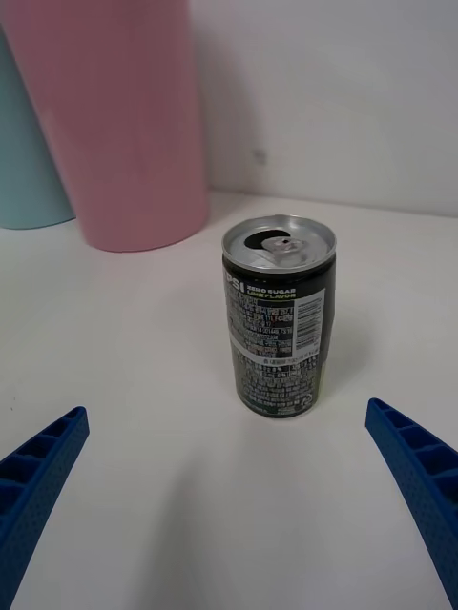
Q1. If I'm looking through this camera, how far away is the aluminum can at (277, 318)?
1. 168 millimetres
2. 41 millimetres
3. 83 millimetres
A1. 1

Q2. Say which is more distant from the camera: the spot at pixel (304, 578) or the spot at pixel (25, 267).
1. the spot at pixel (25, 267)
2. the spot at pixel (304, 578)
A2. 1

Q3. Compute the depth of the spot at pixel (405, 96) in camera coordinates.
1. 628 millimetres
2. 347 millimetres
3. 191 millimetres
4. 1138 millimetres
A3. 2

